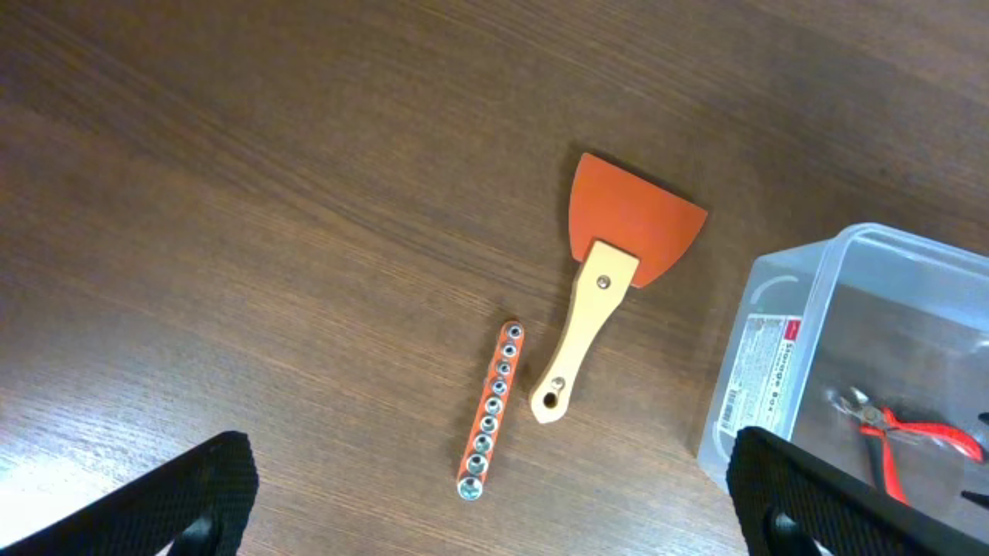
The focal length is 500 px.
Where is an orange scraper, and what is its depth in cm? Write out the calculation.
Pixel: (637, 224)
Endpoints: (533, 412), (645, 183)
Size in pixels = √((645 − 533)² + (412 − 183)²) = 255 px
Actual size ≈ 17.6 cm
Distance from the camera = focal length × actual size ÷ size in pixels = 500 × 17.6 ÷ 255 = 34.5 cm
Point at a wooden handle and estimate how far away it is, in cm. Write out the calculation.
Pixel: (606, 272)
Endpoints: (537, 419), (617, 249)
Size in pixels = √((617 − 537)² + (419 − 249)²) = 188 px
Actual size ≈ 12.9 cm
Distance from the camera = focal length × actual size ÷ size in pixels = 500 × 12.9 ÷ 188 = 34.3 cm
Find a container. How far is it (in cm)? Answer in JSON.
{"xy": [863, 317], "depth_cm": 37.1}
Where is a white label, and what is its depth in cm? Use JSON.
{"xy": [761, 369], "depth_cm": 30.7}
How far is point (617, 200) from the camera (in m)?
0.349
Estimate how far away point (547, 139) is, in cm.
36.1
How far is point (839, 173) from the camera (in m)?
0.377
